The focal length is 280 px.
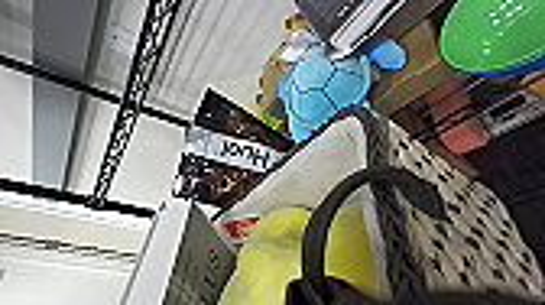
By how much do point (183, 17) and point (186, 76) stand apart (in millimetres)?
175

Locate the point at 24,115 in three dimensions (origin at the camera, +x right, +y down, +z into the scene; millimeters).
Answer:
(-749, -124, 876)

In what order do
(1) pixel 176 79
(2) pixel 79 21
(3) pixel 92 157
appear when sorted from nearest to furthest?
(2) pixel 79 21 → (1) pixel 176 79 → (3) pixel 92 157

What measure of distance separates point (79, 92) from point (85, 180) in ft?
1.95

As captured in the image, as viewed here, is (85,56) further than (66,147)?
No

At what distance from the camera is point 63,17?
1.994 ft

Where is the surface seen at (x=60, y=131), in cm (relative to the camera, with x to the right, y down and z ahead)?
(-66.4, -7.7, 91.3)

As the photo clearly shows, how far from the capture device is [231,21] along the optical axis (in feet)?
2.16

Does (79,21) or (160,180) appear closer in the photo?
(79,21)

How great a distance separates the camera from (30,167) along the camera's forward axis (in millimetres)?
1105

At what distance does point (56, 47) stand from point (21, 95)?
28.0cm

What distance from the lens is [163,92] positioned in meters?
0.84

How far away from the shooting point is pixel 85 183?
4.118 ft

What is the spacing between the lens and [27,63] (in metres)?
0.73

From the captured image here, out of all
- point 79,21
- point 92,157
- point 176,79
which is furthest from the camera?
point 92,157

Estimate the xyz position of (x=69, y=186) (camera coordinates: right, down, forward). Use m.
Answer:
(-0.878, 0.142, 1.269)

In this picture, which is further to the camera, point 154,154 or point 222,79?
point 154,154

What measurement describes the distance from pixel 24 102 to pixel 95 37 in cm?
36.7

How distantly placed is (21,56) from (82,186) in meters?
0.71

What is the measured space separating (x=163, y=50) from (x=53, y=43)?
0.806 ft

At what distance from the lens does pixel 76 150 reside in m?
1.05

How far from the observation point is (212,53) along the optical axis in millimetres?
730

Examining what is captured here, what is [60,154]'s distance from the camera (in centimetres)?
101.4
